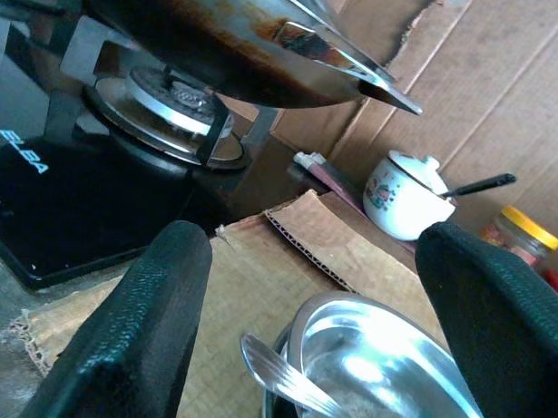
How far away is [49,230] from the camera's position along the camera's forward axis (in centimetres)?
18.3

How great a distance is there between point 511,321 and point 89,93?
1.223ft

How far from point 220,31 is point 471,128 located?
1.396ft

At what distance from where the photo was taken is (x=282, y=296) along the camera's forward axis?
0.241 metres

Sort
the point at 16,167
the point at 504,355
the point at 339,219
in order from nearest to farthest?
the point at 504,355 < the point at 16,167 < the point at 339,219

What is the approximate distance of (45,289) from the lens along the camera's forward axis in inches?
6.32

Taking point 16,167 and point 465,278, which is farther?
point 16,167

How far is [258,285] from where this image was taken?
236mm

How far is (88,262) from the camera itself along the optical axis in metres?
0.179

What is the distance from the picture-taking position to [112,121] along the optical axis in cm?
32.2

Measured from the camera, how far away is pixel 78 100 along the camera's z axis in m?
0.329

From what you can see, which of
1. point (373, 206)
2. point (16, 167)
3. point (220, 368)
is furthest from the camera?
point (373, 206)

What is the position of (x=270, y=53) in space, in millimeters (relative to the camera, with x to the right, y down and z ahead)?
(-6, -103, 245)

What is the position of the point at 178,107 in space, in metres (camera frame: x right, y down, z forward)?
(-0.096, -0.096, 0.351)

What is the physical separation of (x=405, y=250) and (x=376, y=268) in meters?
0.141

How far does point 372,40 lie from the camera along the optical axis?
1.872 ft

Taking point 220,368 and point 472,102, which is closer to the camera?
point 220,368

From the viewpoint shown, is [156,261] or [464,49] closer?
[156,261]

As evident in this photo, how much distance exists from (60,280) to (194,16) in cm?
17.2

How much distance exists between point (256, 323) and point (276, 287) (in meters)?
0.042

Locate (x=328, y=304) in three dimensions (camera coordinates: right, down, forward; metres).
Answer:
(0.024, 0.046, 0.177)

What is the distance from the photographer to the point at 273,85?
0.935 ft

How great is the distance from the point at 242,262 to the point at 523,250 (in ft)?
1.220
